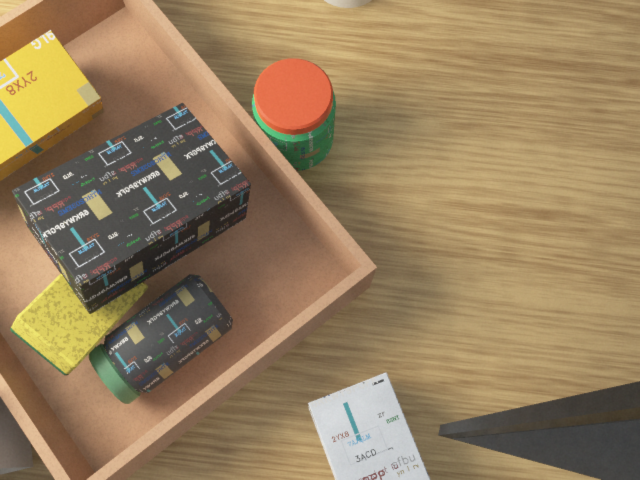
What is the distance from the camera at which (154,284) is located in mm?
660

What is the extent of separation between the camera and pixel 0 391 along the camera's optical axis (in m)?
0.56

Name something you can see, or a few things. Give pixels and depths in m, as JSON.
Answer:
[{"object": "sponge", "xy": [68, 324], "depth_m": 0.569}]

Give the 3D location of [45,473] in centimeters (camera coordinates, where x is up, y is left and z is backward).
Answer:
(-20.2, 23.7, -61.4)

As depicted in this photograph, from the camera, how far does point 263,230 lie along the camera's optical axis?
677mm

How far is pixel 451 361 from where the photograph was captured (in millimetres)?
647

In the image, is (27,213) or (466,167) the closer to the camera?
(27,213)

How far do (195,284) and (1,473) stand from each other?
0.754 ft

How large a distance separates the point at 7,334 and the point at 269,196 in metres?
0.27

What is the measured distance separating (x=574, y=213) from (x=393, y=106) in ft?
0.68

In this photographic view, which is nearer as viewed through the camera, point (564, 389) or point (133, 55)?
point (564, 389)

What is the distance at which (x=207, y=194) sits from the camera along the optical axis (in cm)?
57.4

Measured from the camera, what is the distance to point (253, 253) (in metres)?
0.67

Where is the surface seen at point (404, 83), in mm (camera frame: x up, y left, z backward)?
(160, -86, -727)

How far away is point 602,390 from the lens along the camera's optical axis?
0.781 ft

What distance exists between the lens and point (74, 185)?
558 millimetres

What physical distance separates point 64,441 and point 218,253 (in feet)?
0.69

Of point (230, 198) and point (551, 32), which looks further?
point (551, 32)
